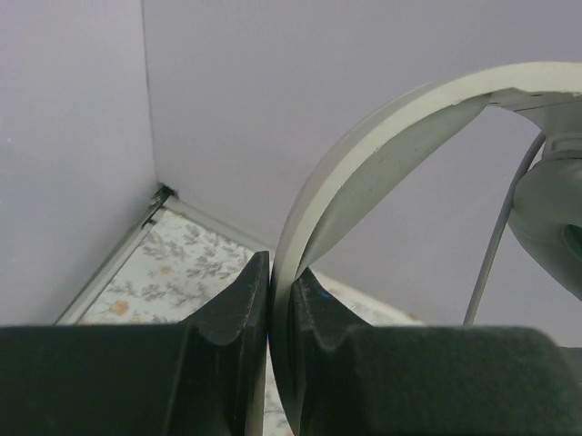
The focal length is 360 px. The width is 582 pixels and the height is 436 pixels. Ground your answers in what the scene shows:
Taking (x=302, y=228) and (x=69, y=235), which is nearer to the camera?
(x=302, y=228)

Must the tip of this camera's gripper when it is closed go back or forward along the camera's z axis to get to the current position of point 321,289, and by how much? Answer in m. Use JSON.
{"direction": "back", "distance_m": 0.045}

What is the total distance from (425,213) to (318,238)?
0.309 metres

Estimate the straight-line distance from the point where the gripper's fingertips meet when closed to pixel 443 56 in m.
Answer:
0.231

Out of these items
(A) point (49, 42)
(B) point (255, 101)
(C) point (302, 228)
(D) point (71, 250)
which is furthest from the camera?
(D) point (71, 250)

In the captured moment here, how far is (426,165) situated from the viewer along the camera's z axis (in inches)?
13.83

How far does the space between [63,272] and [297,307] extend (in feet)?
1.334

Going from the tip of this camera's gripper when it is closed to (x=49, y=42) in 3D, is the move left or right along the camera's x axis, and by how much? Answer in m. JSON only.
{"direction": "left", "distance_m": 0.172}

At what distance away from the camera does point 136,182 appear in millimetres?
482

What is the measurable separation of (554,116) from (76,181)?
0.388 metres

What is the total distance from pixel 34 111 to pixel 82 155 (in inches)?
3.16

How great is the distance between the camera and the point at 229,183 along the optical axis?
480mm

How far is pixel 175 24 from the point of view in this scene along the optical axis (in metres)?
0.340

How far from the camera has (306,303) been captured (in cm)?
9.3

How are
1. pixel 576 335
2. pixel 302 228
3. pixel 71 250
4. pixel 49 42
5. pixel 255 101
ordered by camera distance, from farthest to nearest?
pixel 576 335
pixel 71 250
pixel 255 101
pixel 49 42
pixel 302 228

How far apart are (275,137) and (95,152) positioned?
0.626 ft

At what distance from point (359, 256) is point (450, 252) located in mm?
116

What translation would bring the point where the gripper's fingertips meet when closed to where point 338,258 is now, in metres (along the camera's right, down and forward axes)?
(0.079, 0.035, 0.357)

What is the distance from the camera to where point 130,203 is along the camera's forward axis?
1.615ft

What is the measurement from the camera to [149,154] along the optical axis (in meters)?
0.484

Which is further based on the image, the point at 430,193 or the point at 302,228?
the point at 430,193

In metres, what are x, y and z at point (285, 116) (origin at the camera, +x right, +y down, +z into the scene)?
(0.001, -0.109, 0.371)

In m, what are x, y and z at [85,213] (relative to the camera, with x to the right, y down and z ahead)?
(-0.224, -0.008, 0.400)

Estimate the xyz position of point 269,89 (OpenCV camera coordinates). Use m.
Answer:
(-0.014, -0.132, 0.355)

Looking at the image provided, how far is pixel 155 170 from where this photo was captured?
522 mm

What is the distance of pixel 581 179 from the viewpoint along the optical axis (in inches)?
5.08

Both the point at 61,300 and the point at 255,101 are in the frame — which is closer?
the point at 255,101
